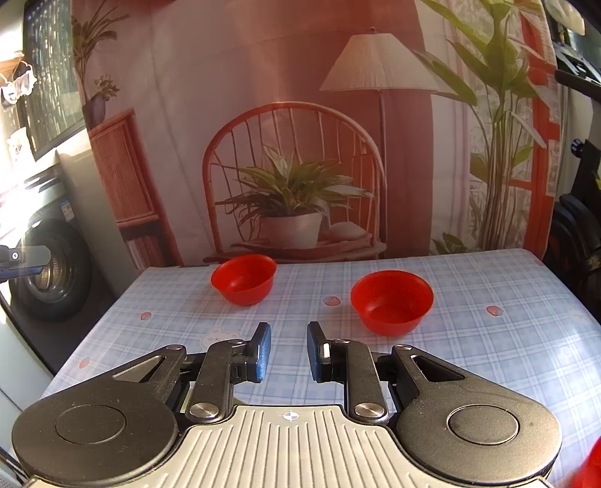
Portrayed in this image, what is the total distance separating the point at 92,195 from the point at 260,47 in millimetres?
1127

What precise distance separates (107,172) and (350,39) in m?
0.691

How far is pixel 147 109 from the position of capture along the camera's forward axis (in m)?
0.533

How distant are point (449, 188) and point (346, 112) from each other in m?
0.290

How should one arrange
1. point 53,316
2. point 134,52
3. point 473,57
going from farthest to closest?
1. point 53,316
2. point 134,52
3. point 473,57

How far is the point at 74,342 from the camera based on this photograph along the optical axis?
106.8 centimetres

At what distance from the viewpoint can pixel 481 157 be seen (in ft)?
1.634

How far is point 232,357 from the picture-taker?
83 millimetres

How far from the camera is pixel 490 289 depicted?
39.9cm

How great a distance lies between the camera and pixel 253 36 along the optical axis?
43.1cm

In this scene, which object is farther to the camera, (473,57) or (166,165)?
(166,165)

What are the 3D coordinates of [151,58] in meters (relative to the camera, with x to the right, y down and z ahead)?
(-0.323, -0.470, 0.461)

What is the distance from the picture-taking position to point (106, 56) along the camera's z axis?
0.451 m

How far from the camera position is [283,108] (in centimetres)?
51.5

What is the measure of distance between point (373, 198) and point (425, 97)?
0.261 m

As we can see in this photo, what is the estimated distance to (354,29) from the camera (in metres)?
0.399

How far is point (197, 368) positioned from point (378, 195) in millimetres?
593

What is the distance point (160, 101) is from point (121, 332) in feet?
1.688

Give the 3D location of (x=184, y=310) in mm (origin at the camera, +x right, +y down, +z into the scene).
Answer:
(-205, 95, 506)

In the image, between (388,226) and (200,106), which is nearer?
(200,106)

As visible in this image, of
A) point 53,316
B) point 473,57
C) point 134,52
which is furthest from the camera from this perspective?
point 53,316

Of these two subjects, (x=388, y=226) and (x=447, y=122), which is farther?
(x=388, y=226)

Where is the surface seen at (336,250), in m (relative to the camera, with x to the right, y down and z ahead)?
(0.112, -0.025, 0.680)
